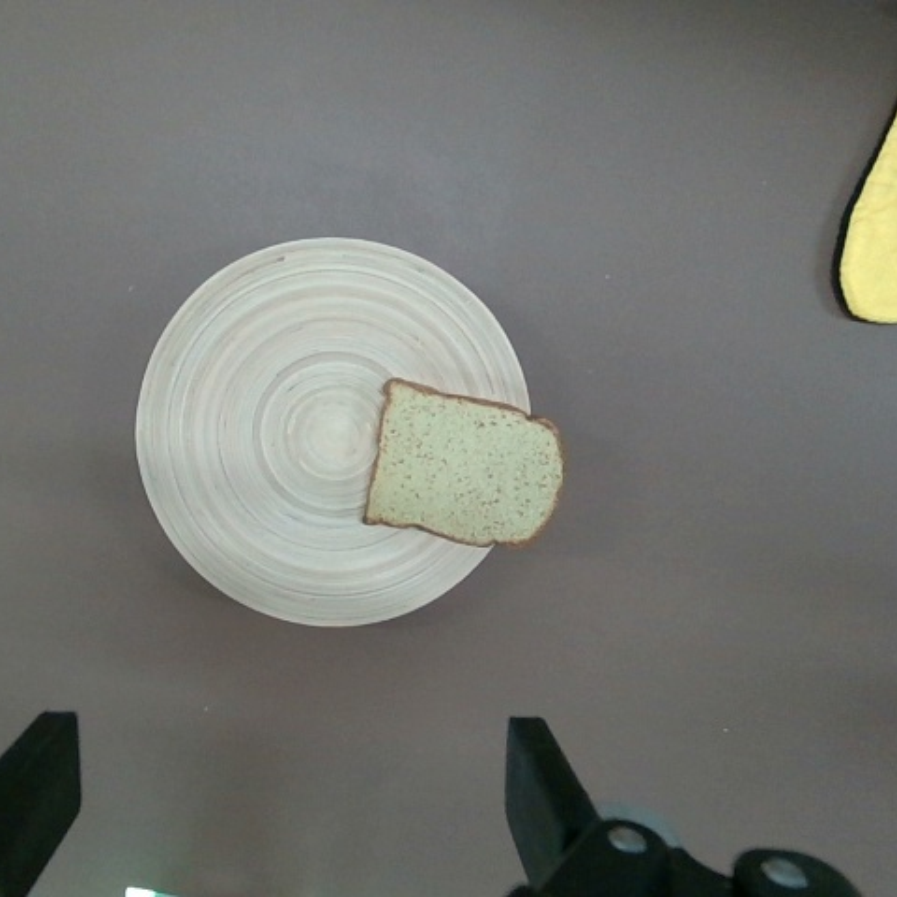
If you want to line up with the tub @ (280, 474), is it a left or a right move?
Not in this picture
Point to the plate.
(281, 449)
